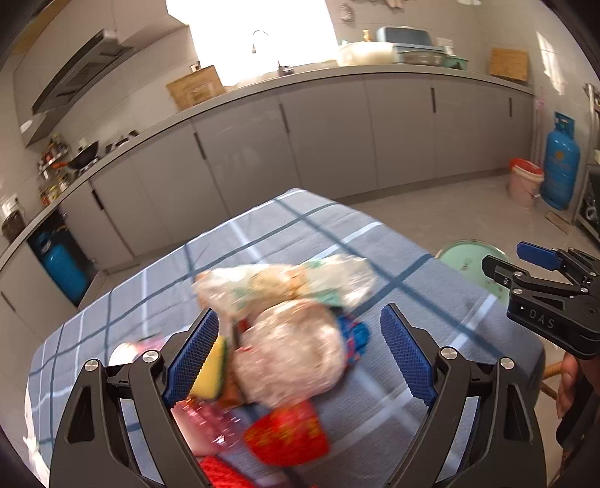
| red wrapper pixel | (289,436) |
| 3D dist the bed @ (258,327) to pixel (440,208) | No bed in this image |
